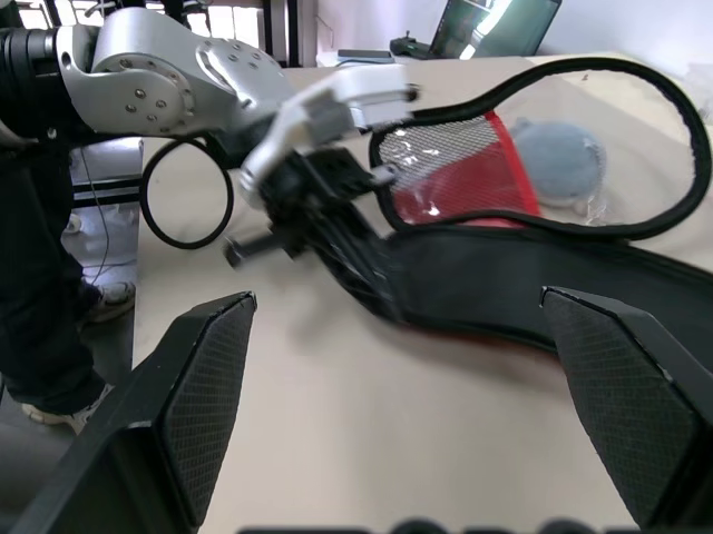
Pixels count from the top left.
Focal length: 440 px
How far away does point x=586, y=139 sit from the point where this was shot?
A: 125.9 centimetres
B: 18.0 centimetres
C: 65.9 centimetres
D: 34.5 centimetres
D

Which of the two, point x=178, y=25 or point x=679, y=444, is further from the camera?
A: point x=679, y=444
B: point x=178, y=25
B

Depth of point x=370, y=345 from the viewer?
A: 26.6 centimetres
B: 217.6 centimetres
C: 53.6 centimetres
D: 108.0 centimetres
A

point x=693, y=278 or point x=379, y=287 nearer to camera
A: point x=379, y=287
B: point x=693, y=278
A

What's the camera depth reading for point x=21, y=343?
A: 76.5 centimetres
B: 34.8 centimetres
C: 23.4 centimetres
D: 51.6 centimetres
A

